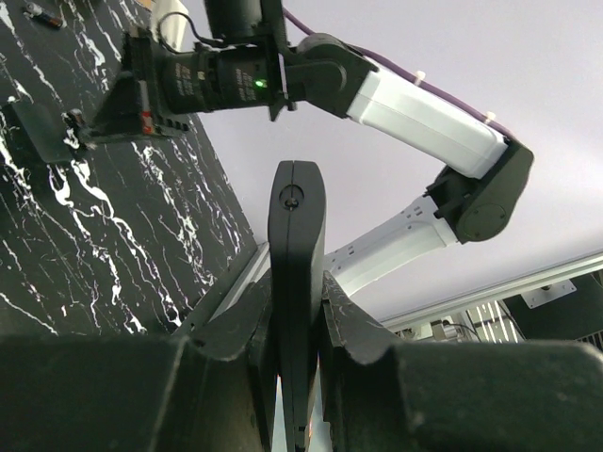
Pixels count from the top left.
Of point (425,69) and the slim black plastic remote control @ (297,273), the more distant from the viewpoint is point (425,69).
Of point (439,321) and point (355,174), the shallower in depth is point (355,174).
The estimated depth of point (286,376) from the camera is 10.4 centimetres.
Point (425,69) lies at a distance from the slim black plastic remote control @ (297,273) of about 77.0 centimetres.
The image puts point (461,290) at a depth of 86.8 centimetres.
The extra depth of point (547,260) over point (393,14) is 11.2 centimetres.
